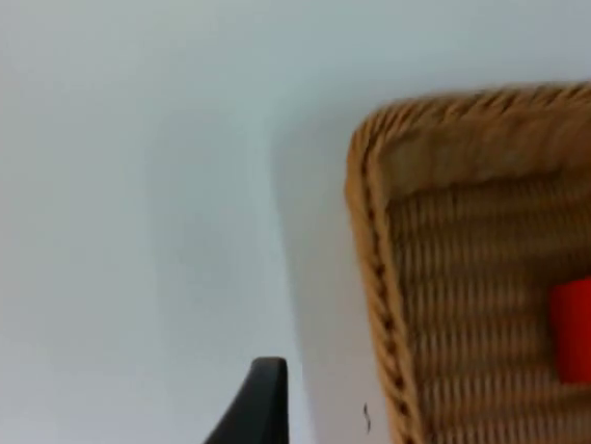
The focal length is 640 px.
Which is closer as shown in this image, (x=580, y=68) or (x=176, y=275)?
(x=176, y=275)

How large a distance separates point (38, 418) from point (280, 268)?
13.8cm

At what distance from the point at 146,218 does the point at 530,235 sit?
0.680ft

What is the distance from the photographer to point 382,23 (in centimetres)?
38.0

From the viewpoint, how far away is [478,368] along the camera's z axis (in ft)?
1.082

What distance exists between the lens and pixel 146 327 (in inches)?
12.70

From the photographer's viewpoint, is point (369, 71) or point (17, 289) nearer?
point (17, 289)

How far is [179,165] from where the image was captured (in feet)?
1.125

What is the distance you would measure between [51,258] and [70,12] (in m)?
0.136

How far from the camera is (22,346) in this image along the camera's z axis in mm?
313

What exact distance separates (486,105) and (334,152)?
0.290ft

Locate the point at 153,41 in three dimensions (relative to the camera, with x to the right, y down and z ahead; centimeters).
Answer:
(-7.9, -10.0, 35.6)

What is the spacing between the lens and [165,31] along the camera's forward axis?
0.358 meters

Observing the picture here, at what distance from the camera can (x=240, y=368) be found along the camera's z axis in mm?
325

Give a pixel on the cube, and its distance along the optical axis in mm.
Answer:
(586, 329), 303 mm

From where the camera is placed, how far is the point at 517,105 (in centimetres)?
30.4

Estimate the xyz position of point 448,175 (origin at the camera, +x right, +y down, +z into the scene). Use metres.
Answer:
(0.080, -0.025, 0.338)
